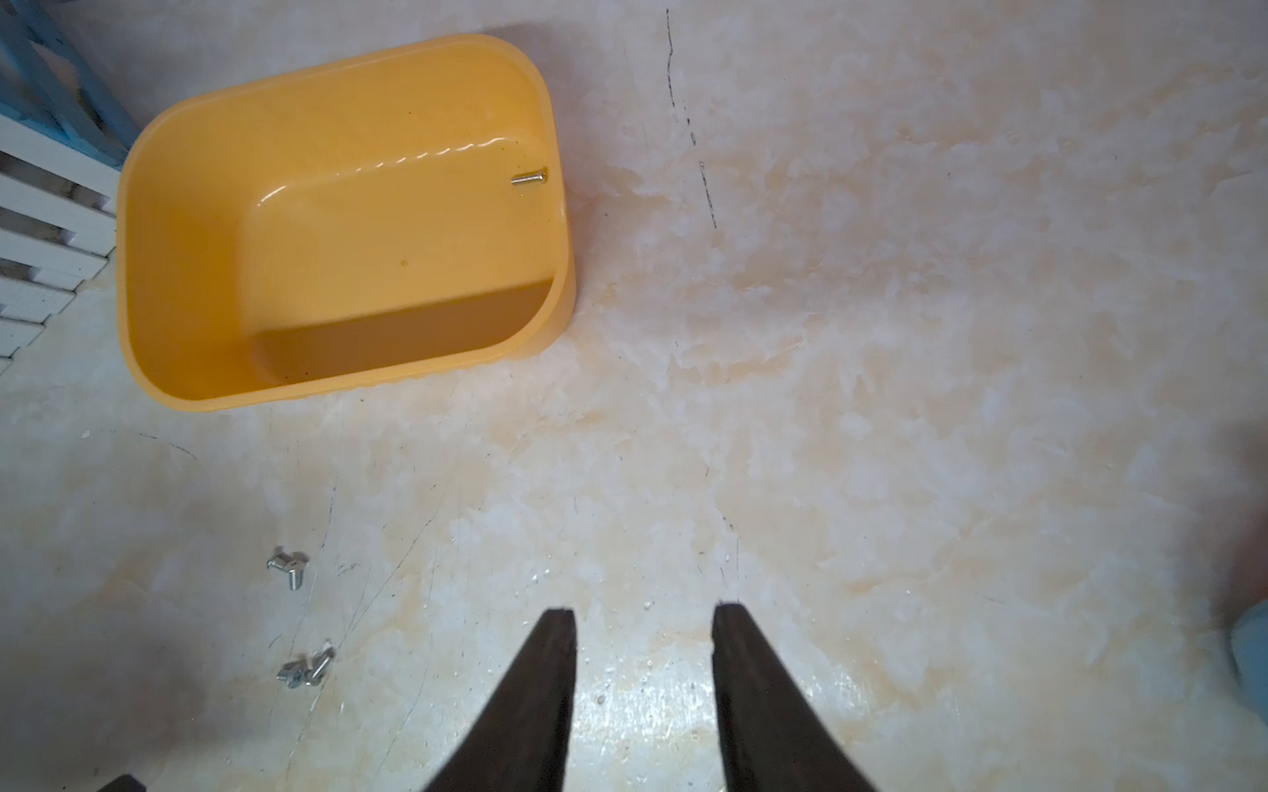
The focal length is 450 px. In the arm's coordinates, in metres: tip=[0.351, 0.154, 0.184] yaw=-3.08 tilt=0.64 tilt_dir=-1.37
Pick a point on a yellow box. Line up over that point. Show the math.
Yellow box: pixel (337, 249)
Where the gripper would land: (667, 533)
Gap right in the image ≈ -0.220 m
Gap up in the image ≈ 0.169 m
Image right, in the arm's axes = (cos(yaw), sin(yaw)) = (cos(-3.08), sin(-3.08)) = (-0.998, -0.062)
Image up, in the arm's axes = (-sin(yaw), cos(yaw)) = (0.062, -0.998)
Move = gap right × image right + gap up × image up = -0.220 × (-0.998, -0.062) + 0.169 × (0.062, -0.998) = (0.230, -0.155) m
Goal = tip + move = (0.351, 0.154) + (0.230, -0.155) = (0.581, -0.001) m
Length of the move = √(0.230² + (-0.155)²) = 0.277 m
Lined up to begin with (within 0.02 m)? 0.277 ≥ 0.02, so no
